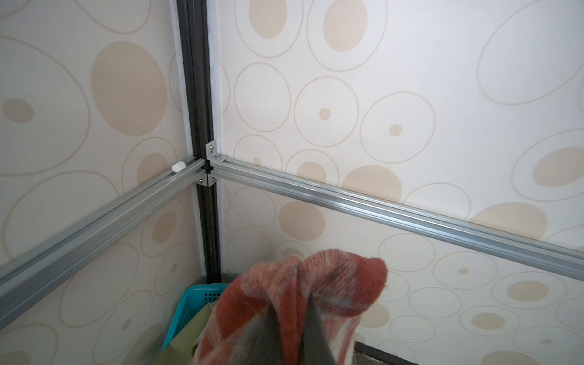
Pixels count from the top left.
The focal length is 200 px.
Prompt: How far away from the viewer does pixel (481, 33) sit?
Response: around 9.4 inches

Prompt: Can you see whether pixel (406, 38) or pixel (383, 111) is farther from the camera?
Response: pixel (383, 111)

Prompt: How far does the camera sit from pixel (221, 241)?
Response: around 21.7 inches

